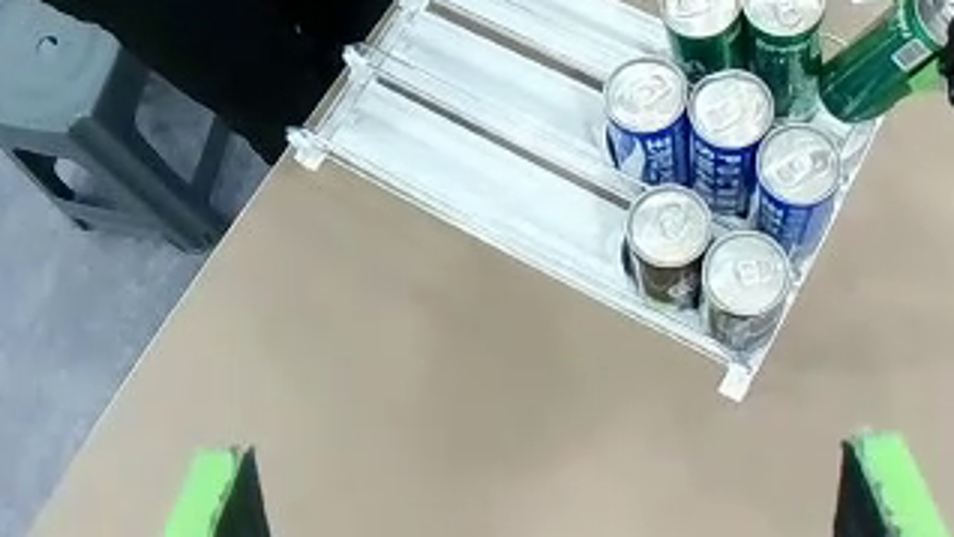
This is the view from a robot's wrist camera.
Prompt: Trimming the picture from its left side, which would disappear sooner: the Pepsi can @ 646,94 or the blue-and-white can @ 799,163?
Response: The Pepsi can

Prompt: Would a coin placed midway between the Pepsi can @ 646,94 and the blue-and-white can @ 799,163 be on the right of the blue-and-white can @ 799,163 in the photo?
Response: No

